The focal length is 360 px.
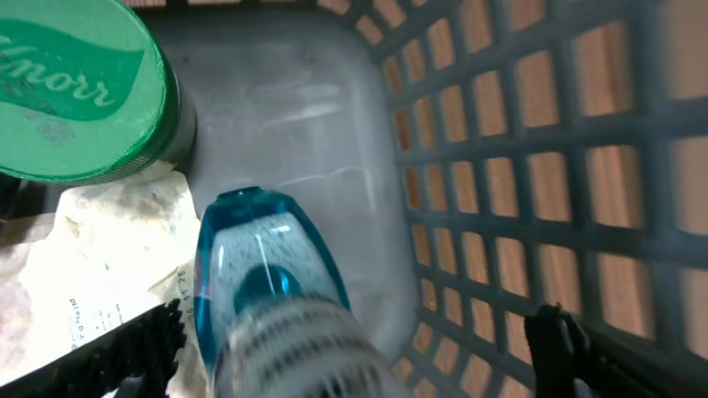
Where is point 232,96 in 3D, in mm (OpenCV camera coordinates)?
(-70, -60, 206)

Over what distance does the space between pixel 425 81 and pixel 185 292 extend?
16.2 centimetres

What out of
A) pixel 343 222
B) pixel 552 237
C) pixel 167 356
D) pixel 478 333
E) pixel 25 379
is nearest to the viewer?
pixel 25 379

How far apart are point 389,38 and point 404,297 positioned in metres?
0.155

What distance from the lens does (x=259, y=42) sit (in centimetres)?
20.7

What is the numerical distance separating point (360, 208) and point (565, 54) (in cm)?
14.8

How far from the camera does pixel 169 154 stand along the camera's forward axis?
0.158 m

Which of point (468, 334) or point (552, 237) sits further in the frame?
point (468, 334)

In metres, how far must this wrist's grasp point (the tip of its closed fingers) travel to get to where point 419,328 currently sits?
0.138

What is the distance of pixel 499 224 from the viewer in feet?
0.493

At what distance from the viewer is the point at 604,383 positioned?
6.8 centimetres

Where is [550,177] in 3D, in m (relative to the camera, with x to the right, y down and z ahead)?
(0.068, -0.008, 0.124)

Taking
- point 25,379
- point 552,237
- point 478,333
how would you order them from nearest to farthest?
point 25,379 → point 552,237 → point 478,333

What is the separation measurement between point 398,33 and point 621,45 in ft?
0.366

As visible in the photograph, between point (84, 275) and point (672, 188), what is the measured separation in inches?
8.58

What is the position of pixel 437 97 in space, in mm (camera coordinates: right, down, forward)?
(39, -49, 170)

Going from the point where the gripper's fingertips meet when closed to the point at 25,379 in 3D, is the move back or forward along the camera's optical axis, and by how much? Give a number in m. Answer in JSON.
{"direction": "back", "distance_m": 0.035}

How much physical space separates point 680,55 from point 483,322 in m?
0.127

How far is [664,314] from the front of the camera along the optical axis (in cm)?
9.8

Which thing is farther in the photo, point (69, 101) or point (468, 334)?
point (468, 334)

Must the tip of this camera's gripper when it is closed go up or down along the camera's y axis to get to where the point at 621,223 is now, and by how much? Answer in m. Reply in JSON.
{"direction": "up", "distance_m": 0.027}

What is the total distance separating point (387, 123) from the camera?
0.216m

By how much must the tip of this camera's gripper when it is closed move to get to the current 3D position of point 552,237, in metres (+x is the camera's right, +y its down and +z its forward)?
(0.072, -0.020, 0.032)

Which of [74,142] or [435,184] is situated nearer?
[74,142]

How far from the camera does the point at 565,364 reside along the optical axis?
3.14 inches

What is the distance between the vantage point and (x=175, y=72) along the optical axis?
0.642ft

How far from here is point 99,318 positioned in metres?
0.158
